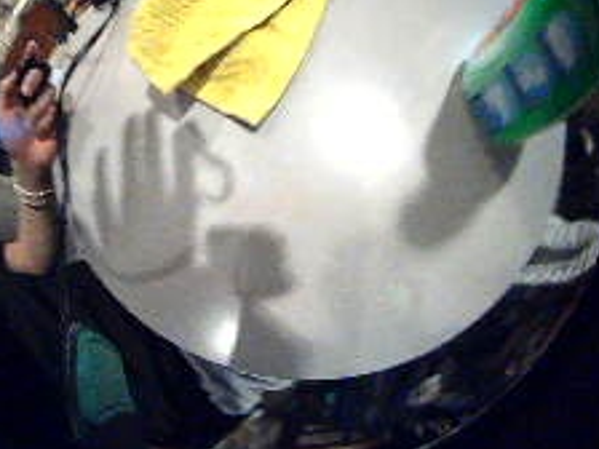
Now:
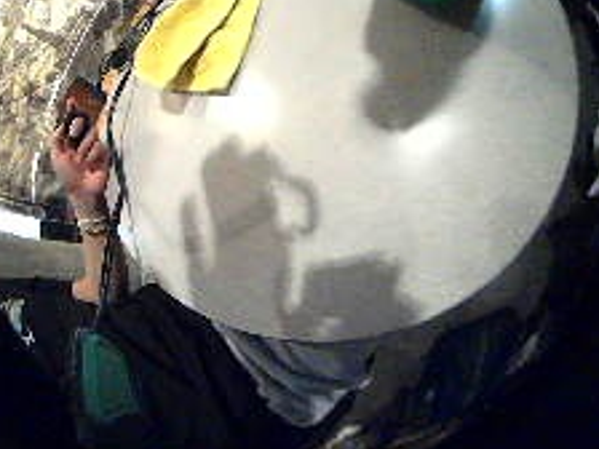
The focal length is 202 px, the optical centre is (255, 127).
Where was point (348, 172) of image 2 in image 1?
[365, 270]
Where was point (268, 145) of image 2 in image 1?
[292, 218]
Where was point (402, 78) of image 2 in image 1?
[439, 200]
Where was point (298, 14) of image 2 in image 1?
[369, 77]
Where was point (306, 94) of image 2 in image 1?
[352, 180]
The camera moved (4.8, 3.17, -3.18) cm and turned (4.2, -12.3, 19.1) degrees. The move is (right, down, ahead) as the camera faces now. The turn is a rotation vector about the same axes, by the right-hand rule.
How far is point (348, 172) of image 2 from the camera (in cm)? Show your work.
Match in image 1: (365, 270)
Lens distortion: too large to triangulate
Depth by eye ≈ 9.2 cm
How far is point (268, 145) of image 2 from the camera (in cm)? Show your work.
Match in image 1: (292, 218)
Lens distortion: too large to triangulate
Depth by eye ≈ 12.1 cm
